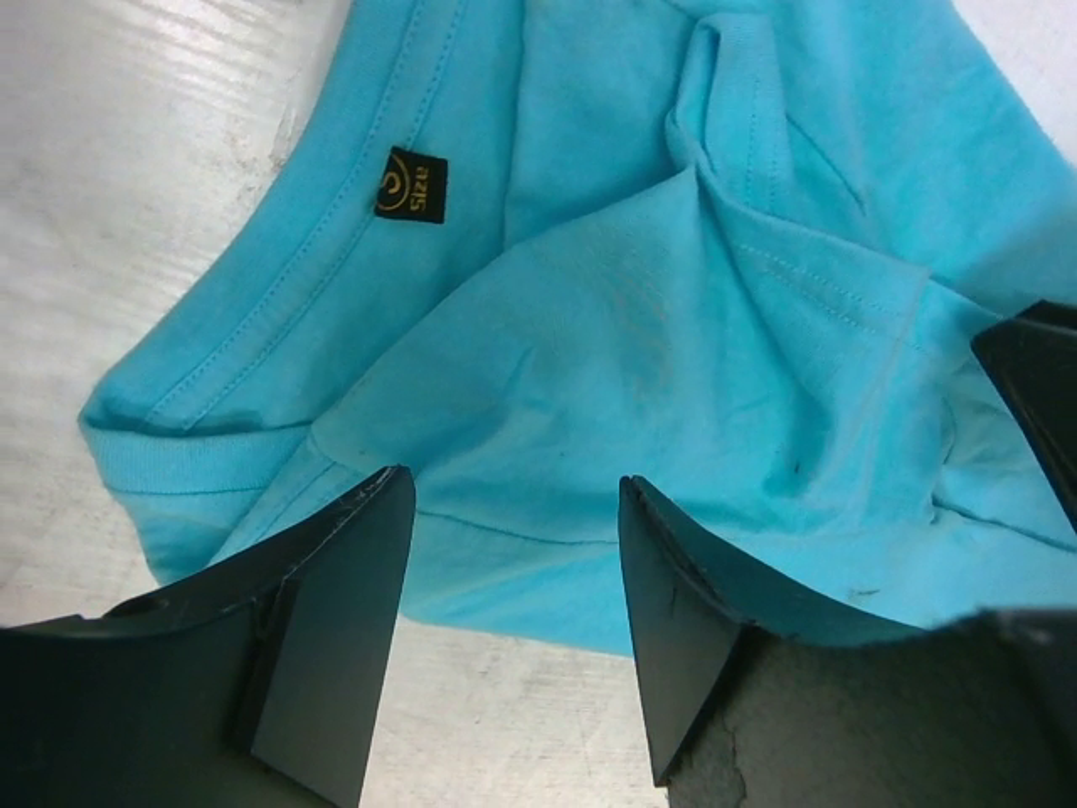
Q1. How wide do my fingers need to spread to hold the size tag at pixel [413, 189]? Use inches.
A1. 0.6 in.

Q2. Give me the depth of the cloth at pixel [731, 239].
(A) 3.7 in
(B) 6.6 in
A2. (B)

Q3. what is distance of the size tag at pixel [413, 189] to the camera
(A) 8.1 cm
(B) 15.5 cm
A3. (B)

